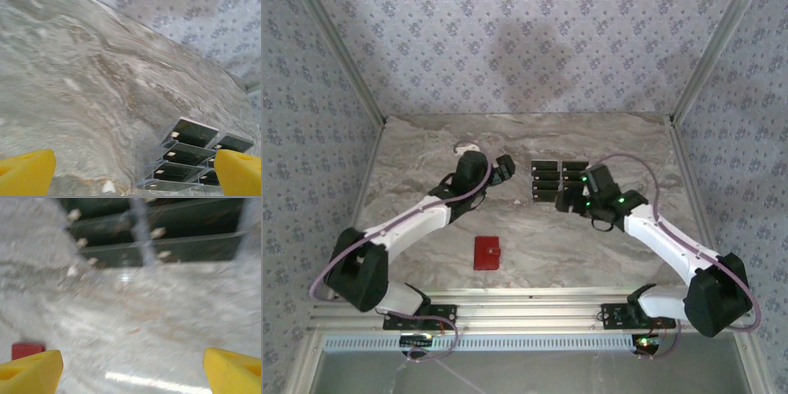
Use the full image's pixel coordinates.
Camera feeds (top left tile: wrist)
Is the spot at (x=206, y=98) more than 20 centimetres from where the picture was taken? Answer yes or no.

Yes

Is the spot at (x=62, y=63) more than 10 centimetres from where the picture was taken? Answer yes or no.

Yes

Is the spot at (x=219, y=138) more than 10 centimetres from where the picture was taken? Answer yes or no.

Yes

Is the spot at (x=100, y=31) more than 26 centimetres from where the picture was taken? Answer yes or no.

Yes

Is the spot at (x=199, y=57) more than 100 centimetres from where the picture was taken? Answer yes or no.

No

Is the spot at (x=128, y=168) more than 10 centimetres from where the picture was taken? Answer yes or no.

Yes

